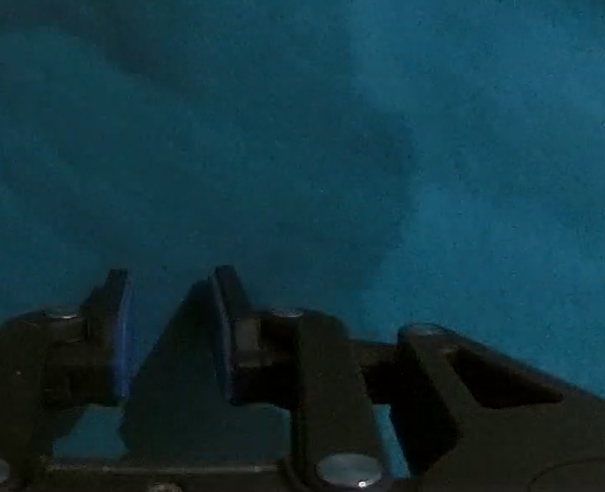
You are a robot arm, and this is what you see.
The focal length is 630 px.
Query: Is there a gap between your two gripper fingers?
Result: Yes, there is.
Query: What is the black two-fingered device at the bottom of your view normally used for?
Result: It is a gripper, used for grasping and holding objects.
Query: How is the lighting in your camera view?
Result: The view is dim, with a broad shadow covering much of the scene.
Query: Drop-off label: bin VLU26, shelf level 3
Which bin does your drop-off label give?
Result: The label gives bin VLU26.
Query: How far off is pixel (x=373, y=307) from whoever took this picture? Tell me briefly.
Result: Looks like 15.2 centimeters.
